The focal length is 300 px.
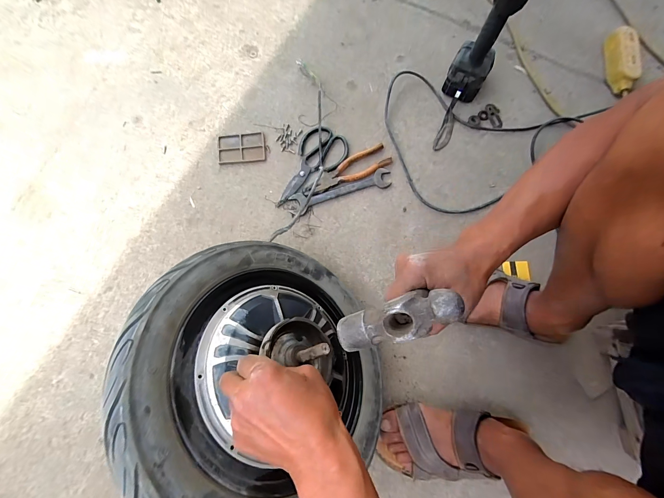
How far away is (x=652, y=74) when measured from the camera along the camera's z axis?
0.619 meters

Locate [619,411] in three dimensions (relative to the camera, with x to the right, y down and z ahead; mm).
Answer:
(486, 274, 502)

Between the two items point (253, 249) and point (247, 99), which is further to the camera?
point (247, 99)

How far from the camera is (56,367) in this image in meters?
0.510

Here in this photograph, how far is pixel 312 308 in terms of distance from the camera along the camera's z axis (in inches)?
17.51

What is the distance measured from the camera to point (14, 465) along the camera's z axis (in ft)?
1.548

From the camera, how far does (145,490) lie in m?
0.254

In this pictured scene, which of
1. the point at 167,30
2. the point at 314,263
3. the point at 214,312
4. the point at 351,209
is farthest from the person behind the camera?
the point at 167,30

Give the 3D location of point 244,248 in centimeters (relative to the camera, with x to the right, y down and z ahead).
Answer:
(-12.3, 0.0, 41.8)

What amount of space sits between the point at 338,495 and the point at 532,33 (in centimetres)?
89.4

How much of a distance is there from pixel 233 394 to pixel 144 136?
0.586 meters

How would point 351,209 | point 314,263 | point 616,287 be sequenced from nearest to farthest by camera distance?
point 616,287
point 314,263
point 351,209

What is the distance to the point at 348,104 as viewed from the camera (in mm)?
649

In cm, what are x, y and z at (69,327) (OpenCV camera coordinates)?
(-46.7, 13.9, 52.8)

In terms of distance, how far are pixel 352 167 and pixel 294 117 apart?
172 mm

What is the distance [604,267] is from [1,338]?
868 mm

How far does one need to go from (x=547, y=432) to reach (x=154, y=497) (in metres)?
0.593

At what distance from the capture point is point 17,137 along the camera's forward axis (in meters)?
0.613

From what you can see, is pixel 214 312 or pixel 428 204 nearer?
pixel 214 312

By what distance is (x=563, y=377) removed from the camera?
1.728 feet

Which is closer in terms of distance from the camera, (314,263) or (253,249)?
(253,249)

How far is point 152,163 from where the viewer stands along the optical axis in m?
0.607

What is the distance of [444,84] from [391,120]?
0.422 ft
